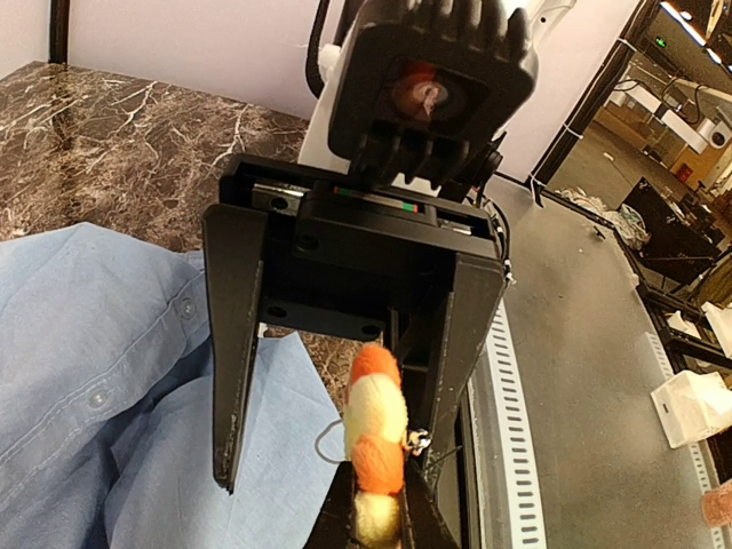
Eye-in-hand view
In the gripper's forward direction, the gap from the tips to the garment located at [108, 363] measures 61mm.
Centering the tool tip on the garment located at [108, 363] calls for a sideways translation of 121mm left.
